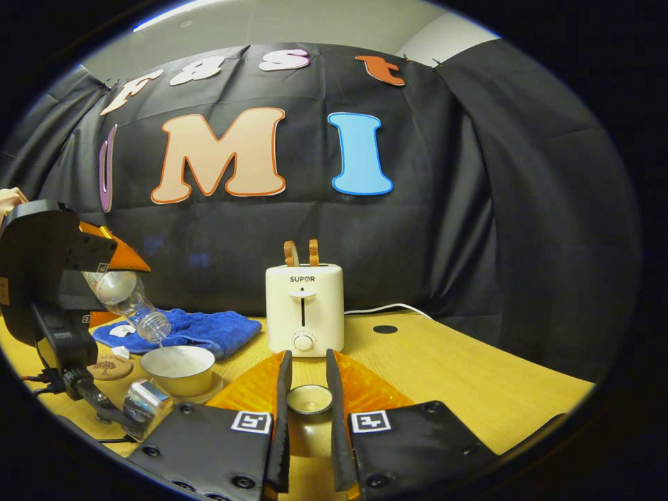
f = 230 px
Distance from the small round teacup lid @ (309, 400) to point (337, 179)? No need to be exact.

Best guess: 57 cm.

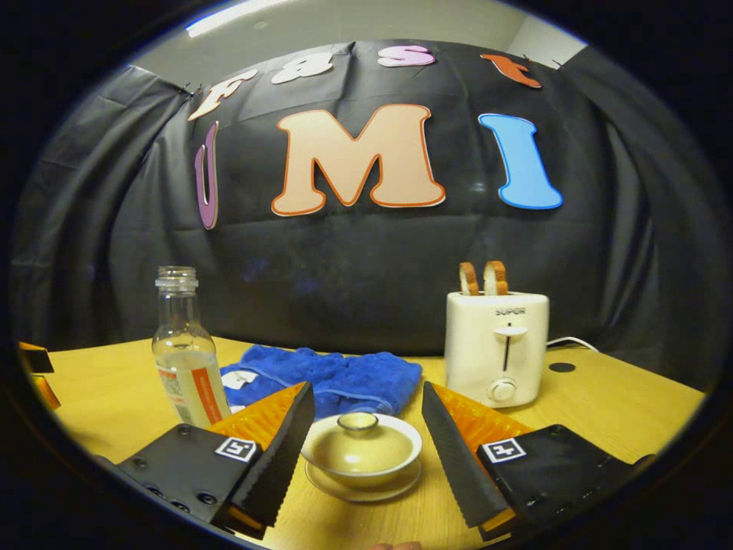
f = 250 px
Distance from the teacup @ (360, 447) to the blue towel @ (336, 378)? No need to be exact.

Best guess: 22 cm.

